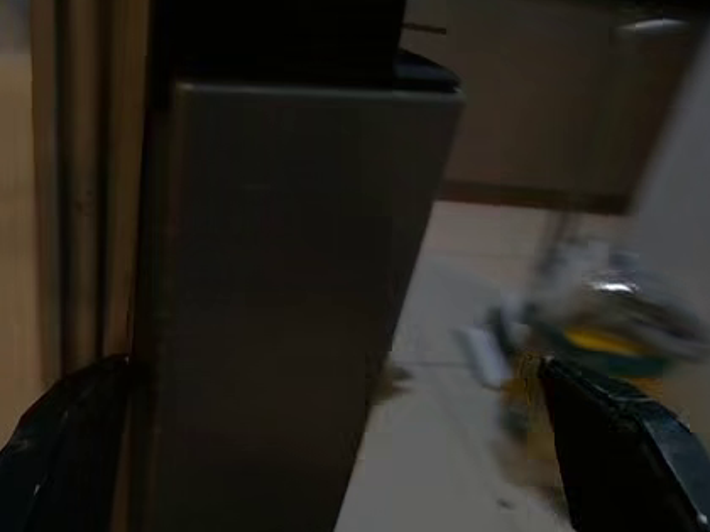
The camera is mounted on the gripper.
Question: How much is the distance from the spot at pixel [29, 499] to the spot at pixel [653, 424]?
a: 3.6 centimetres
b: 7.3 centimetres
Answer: b

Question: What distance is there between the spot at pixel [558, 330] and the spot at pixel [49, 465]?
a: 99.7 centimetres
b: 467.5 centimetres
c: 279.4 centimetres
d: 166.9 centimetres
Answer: a

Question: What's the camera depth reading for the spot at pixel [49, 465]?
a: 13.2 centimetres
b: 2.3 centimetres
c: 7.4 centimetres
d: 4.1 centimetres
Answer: c

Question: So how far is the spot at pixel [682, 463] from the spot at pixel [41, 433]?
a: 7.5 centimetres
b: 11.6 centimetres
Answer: a

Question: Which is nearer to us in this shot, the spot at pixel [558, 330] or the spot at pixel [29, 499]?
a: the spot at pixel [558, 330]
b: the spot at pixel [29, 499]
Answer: b

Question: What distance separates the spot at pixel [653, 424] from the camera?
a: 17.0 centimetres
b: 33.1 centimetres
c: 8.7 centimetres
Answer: c

